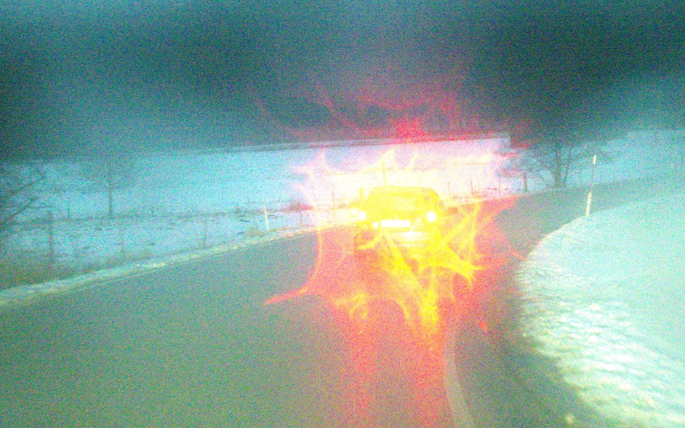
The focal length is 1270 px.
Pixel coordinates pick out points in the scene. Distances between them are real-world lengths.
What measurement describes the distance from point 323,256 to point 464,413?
45.8 feet

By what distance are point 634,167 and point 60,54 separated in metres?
26.9

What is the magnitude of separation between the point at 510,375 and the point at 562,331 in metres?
3.12

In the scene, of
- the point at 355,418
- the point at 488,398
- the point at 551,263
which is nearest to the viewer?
the point at 355,418

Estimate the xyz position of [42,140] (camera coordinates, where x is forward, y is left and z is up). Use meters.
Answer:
(24.40, 5.77, 1.40)

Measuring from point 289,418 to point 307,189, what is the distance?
560 inches

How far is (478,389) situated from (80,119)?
15.4 m

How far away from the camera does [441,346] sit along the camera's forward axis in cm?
1282

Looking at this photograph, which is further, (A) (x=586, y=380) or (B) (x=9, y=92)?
(B) (x=9, y=92)

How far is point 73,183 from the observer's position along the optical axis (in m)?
25.5

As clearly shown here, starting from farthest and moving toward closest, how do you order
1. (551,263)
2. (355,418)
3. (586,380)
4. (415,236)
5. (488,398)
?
(551,263) > (415,236) > (586,380) > (488,398) > (355,418)

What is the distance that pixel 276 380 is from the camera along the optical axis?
10.1m

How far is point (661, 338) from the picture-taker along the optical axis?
43.3 ft

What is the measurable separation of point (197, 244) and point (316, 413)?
860 inches

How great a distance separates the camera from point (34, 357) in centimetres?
1139

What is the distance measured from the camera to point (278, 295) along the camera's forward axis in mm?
17109

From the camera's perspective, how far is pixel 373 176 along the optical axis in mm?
22776

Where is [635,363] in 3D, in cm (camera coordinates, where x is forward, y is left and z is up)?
(1160, -267, -135)

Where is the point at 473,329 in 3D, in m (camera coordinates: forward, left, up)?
(14.07, -1.45, -1.28)

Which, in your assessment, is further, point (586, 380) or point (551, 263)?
point (551, 263)

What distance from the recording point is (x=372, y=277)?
22.7 m

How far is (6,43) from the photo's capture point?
890 inches

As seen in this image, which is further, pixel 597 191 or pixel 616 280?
pixel 597 191
